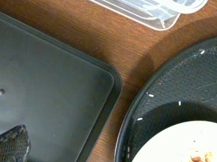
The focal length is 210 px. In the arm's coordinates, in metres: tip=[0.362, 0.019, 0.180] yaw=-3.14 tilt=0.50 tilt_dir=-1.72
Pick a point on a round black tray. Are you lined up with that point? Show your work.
Round black tray: pixel (185, 80)
Where the gripper would land: (121, 92)
Error right in the picture ≈ 0.087 m
Error up in the picture ≈ 0.016 m
Picture right, in the arm's axes = (cos(yaw), sin(yaw)) = (cos(-3.14), sin(-3.14)) = (-1.000, -0.002)
Picture up, in the arm's axes = (-sin(yaw), cos(yaw)) = (0.002, -1.000)
Move = error right × picture right + error up × picture up = 0.087 × (-1.000, -0.002) + 0.016 × (0.002, -1.000) = (-0.087, -0.016) m
Goal = tip + move = (0.362, 0.019) + (-0.087, -0.016) = (0.275, 0.003) m
Distance to move = √((-0.087)² + (-0.016)²) = 0.088 m
Lined up (within 0.02 m)? 0.088 ≥ 0.02, so no
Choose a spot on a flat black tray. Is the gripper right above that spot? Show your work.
Flat black tray: pixel (3, 80)
Where the gripper would land: (121, 92)
Error right in the picture ≈ -0.152 m
Error up in the picture ≈ 0.014 m
Picture right, in the arm's axes = (cos(yaw), sin(yaw)) = (cos(-3.14), sin(-3.14)) = (-1.000, -0.002)
Picture up, in the arm's axes = (-sin(yaw), cos(yaw)) = (0.002, -1.000)
Move = error right × picture right + error up × picture up = -0.152 × (-1.000, -0.002) + 0.014 × (0.002, -1.000) = (0.152, -0.014) m
Goal = tip + move = (0.362, 0.019) + (0.152, -0.014) = (0.514, 0.005) m
Distance to move = √(0.152² + (-0.014)²) = 0.153 m
Lined up (within 0.02 m)? 0.153 ≥ 0.02, so no
